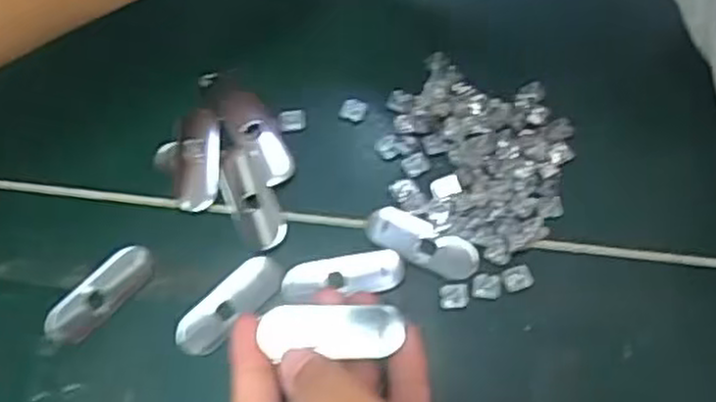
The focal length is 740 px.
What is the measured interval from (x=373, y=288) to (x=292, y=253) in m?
0.04

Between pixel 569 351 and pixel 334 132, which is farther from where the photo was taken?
pixel 334 132

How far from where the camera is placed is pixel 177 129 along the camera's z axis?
13.53 inches

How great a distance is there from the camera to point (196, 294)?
312mm

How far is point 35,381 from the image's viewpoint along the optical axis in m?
0.30

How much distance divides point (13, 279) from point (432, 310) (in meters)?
0.18

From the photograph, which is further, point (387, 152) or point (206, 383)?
point (387, 152)

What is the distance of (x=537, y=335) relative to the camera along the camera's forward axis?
1.008 ft

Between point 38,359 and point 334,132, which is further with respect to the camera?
point 334,132

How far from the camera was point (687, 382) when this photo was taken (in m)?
0.30

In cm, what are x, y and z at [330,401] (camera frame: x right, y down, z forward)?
(-0.9, 6.2, 22.9)

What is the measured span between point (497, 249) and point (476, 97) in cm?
7.5

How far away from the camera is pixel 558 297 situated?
0.31 meters

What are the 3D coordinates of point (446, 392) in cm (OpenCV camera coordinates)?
(3.6, 7.7, 29.7)

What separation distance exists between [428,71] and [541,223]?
0.09m

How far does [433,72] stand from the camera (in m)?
0.35

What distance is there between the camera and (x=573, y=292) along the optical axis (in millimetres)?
314

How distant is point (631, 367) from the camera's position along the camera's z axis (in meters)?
0.30

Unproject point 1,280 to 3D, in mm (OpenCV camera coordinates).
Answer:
(-153, 34, 318)

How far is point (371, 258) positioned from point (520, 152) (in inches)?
3.33
